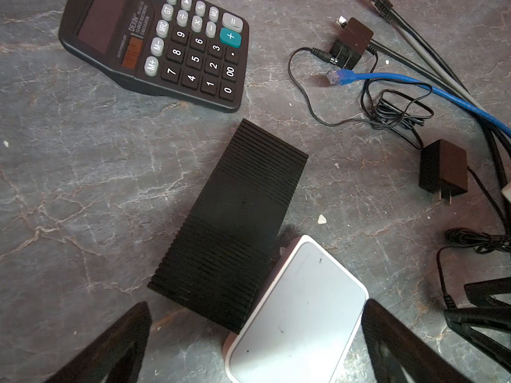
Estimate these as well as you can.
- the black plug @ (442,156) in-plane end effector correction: 201 mm right and 15 mm up
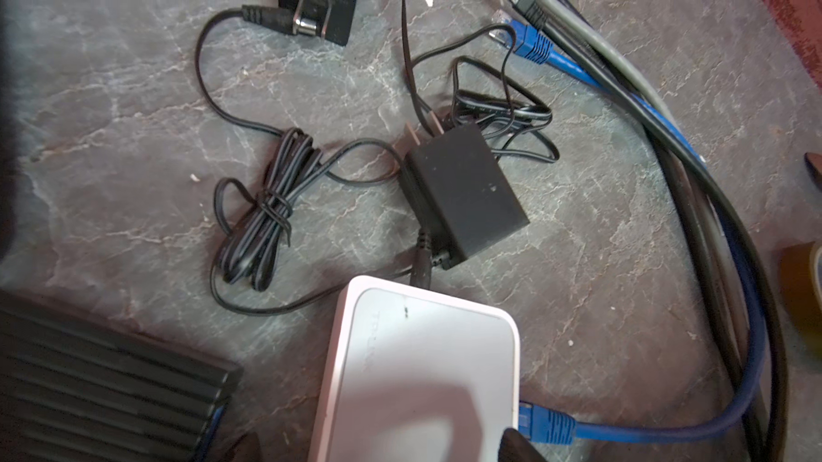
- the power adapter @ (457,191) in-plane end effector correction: 33 mm right and 59 mm up
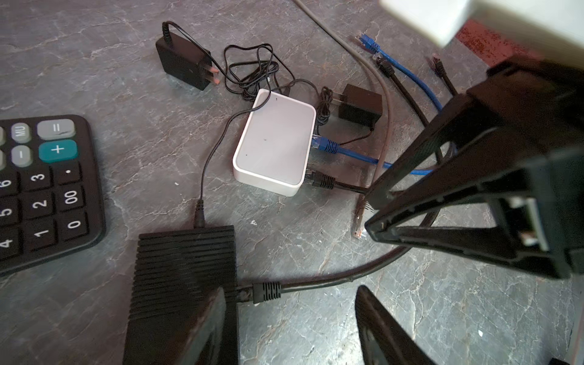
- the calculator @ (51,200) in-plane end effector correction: 174 mm left and 7 mm up
